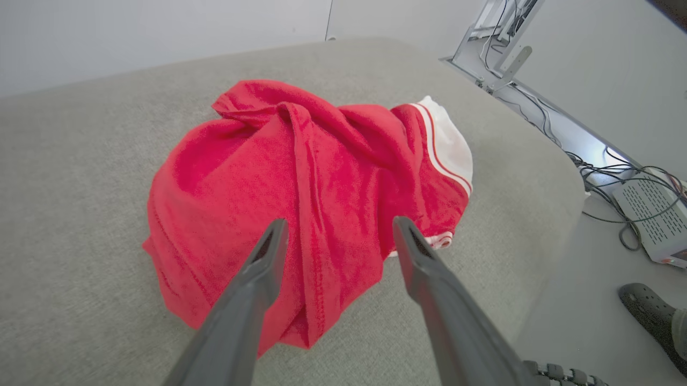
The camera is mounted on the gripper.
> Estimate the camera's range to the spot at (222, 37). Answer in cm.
That's 49.5 cm.
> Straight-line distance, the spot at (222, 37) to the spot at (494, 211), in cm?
I get 54.6 cm.
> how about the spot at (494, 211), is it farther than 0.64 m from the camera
no
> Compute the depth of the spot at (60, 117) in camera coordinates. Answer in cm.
Estimated at 23.9 cm.
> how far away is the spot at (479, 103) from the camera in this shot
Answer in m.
Depth: 0.424 m.
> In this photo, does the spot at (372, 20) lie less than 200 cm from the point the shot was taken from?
yes
